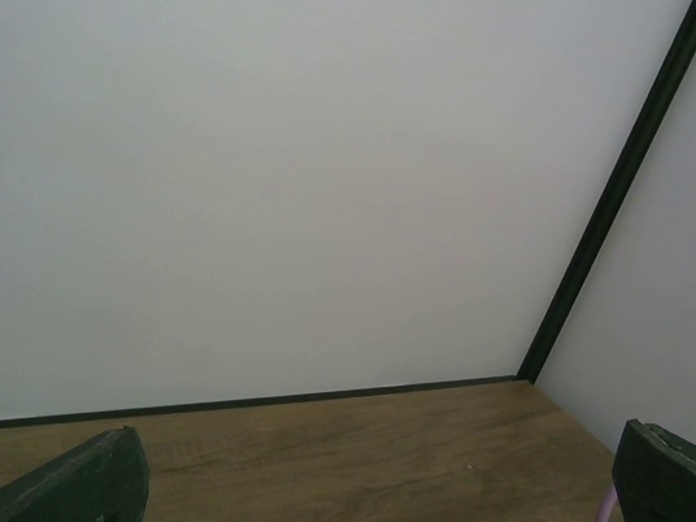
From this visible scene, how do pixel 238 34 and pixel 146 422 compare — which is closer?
pixel 238 34

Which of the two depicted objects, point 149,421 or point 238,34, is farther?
point 149,421

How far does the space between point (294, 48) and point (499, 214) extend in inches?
16.49

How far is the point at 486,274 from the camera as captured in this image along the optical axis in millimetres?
846

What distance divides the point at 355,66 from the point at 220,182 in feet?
0.656

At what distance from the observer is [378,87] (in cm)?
60.6

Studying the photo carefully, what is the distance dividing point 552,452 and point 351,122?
1.900 ft

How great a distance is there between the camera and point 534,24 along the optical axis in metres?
0.667

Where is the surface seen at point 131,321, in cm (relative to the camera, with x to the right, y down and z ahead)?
(-24.6, 6.9, 59.2)

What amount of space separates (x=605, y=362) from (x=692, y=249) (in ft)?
0.809

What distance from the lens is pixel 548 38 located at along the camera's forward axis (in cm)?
68.9

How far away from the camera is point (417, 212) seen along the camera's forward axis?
28.20 inches

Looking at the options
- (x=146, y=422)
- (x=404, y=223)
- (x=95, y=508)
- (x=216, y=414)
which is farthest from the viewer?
(x=404, y=223)

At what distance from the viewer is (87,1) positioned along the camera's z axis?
0.447 m

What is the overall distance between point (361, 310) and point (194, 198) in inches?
11.79

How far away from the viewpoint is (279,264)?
0.649 metres

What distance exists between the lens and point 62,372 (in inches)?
22.82

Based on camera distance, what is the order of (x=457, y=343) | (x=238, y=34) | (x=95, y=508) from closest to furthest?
(x=95, y=508) → (x=238, y=34) → (x=457, y=343)

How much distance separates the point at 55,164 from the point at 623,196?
86.4 cm

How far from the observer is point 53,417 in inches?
23.25

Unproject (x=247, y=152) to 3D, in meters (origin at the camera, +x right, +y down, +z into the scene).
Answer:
(-0.110, -0.119, 0.568)

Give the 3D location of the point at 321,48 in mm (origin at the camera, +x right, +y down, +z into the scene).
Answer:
(-28, -229, 554)

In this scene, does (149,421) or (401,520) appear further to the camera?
(149,421)
